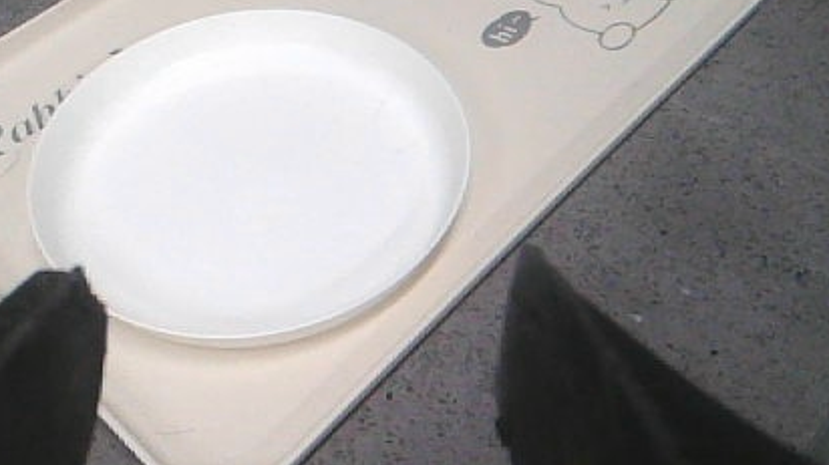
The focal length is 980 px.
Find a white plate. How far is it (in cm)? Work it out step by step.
Position in the image: (256, 170)
Edge pixels: (31, 178), (465, 178)
Apparent size = 465 − 31 = 434 px
True size ≈ 18.3 cm
Depth = focal length × true size ÷ apparent size = 980 × 18.3 ÷ 434 = 41.3 cm
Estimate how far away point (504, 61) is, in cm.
46.5
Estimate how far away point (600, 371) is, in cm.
9.5
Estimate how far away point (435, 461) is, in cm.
33.2
